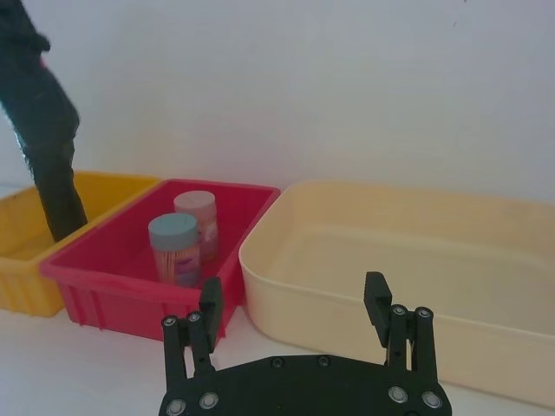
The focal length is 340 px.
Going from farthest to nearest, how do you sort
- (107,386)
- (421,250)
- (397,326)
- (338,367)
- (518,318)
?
(421,250) → (518,318) → (107,386) → (397,326) → (338,367)

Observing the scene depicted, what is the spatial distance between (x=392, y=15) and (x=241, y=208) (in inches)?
12.52

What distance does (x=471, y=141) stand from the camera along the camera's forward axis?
0.444m

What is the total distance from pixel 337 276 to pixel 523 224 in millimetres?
249

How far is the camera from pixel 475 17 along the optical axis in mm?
379

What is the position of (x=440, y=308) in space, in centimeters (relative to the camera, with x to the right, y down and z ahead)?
(18.0, 11.3, 37.8)

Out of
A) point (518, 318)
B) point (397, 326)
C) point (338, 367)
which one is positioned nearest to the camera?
point (338, 367)

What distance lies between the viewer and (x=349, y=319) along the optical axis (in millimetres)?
287

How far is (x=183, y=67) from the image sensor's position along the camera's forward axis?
529 millimetres

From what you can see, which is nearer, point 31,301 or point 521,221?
point 31,301

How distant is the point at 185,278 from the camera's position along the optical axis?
37.6 centimetres

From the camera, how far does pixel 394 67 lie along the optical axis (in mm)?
433

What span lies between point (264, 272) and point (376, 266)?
149mm

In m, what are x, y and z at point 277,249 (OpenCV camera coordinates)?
(-0.002, 0.053, 0.438)

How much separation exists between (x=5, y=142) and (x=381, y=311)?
2.544 ft

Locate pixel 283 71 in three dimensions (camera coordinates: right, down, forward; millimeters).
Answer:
(6, -194, 483)

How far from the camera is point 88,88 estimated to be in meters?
0.591

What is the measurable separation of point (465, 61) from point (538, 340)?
1.043 ft

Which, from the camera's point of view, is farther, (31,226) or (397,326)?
(31,226)

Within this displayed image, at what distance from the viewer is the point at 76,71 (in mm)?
579

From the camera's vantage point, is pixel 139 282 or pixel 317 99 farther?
pixel 317 99

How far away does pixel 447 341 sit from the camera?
0.876ft

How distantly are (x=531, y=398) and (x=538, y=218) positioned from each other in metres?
0.242
